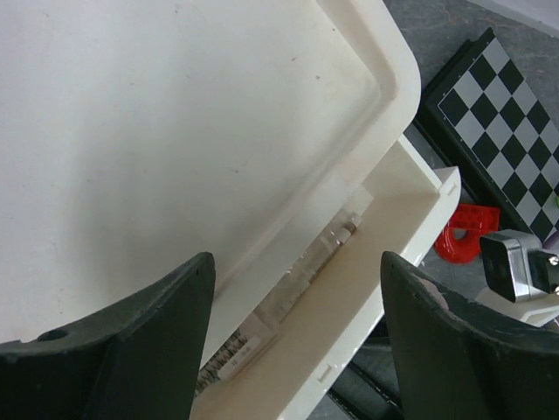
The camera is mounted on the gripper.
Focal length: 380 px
Is the spot at pixel (242,306) farther from the camera than the spot at pixel (128,372), or is it the other way around? -> I'd go with the spot at pixel (242,306).
Report the depth value at the spot at pixel (372,177). -> Maybe 232 mm.
Depth estimate for the spot at pixel (319,185), please. -> Estimated at 161 mm.
How far is the spot at pixel (319,185) located from the spot at pixel (182,140)? -> My estimate is 59 mm.
